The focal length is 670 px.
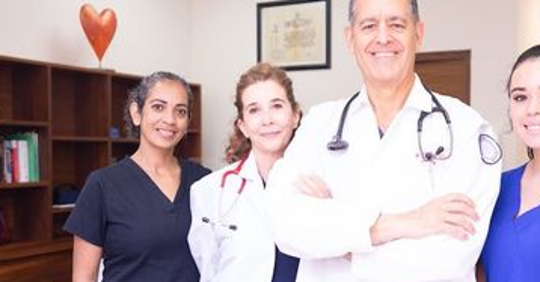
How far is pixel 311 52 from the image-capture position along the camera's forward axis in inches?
215

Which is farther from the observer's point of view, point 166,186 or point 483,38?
point 483,38

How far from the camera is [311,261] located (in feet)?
4.70

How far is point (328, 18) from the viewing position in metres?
5.37

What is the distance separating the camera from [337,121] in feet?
4.95

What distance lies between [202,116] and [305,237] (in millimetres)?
4731

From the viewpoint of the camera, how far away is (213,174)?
6.05 feet

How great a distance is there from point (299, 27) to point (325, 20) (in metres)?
0.24

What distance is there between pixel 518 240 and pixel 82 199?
1186 millimetres

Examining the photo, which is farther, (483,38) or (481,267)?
(483,38)

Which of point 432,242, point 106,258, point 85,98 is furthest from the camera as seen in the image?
point 85,98

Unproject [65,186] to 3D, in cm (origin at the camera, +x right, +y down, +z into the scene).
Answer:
(-137, 31, 465)

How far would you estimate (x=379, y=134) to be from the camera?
1.45m

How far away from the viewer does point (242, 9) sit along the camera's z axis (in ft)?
19.1

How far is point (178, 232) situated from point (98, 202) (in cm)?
23

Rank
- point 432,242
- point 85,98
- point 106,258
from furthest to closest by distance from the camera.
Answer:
point 85,98 → point 106,258 → point 432,242

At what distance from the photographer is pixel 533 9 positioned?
208 inches

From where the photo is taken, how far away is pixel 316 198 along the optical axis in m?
1.36

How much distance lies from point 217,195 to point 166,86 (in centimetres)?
42

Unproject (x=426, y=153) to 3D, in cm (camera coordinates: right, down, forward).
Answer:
(33, 2, 137)

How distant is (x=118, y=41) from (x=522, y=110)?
167 inches

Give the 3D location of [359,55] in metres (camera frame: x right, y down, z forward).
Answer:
(0.20, -0.19, 1.47)

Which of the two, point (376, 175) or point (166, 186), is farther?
point (166, 186)
